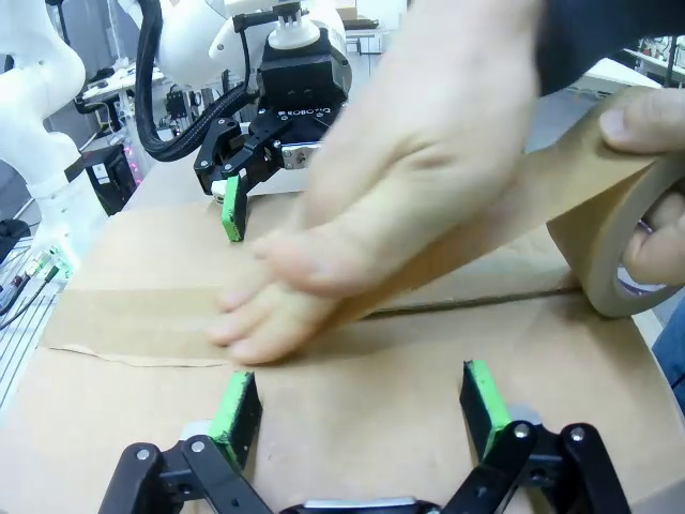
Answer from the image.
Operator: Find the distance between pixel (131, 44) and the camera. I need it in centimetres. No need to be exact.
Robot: 368
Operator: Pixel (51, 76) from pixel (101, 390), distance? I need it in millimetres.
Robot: 551
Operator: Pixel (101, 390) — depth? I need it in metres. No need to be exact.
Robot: 0.16
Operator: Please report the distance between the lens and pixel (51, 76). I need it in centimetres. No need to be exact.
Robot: 42
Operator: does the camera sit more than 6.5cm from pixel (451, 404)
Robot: yes
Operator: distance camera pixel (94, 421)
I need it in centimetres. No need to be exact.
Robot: 14
